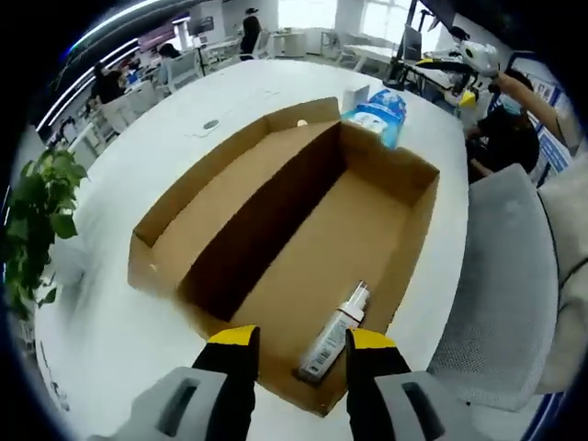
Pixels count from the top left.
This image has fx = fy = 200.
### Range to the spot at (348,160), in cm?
The camera is 27.5 centimetres from the spot at (348,160).

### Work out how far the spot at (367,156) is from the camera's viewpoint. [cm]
Estimated at 24.9 centimetres.

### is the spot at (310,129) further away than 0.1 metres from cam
Yes

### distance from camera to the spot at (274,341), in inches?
It's 7.6 inches away.

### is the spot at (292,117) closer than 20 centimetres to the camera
No

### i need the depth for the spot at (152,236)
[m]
Looks like 0.216 metres.

